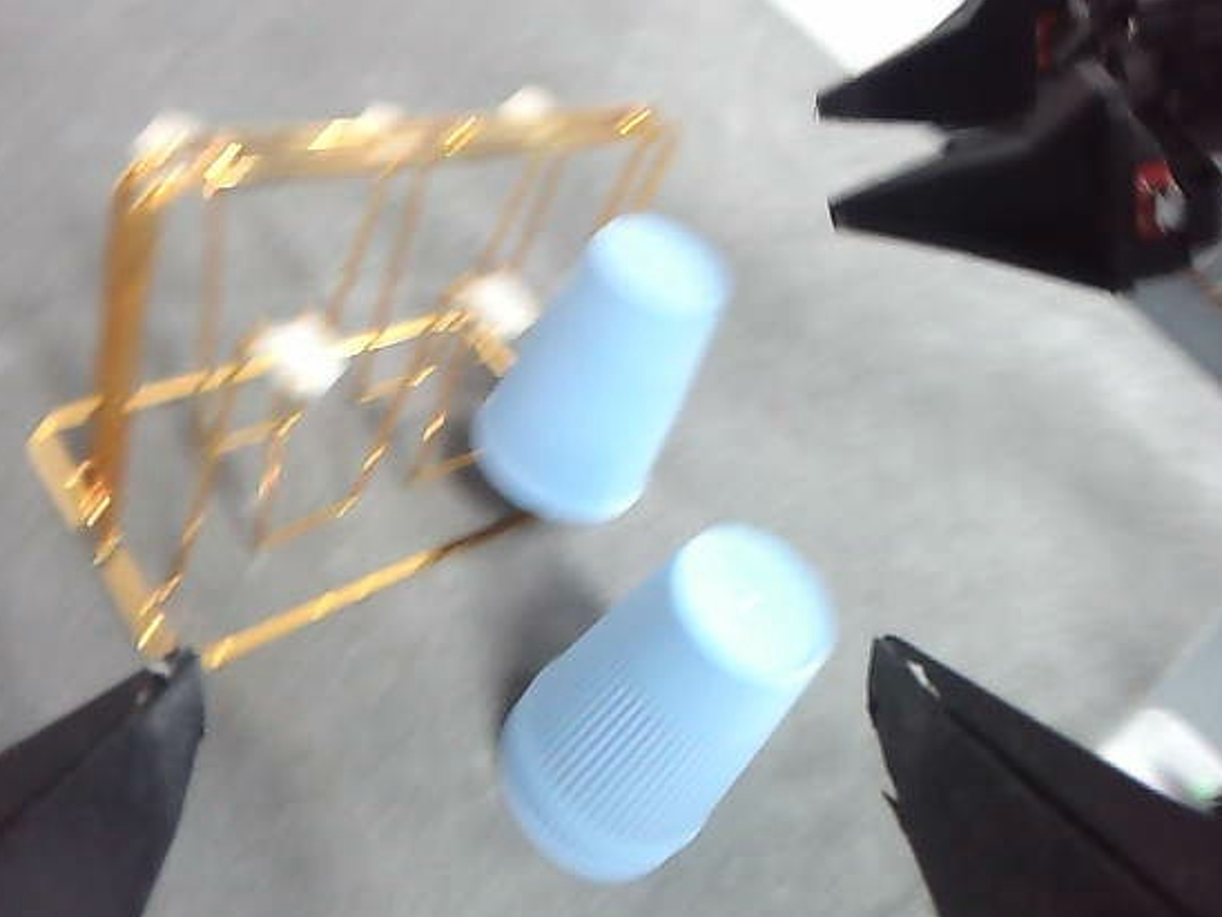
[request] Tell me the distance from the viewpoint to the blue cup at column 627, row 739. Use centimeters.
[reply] Roughly 32.0 cm.
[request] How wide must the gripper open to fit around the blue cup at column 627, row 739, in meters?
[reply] Roughly 0.068 m.
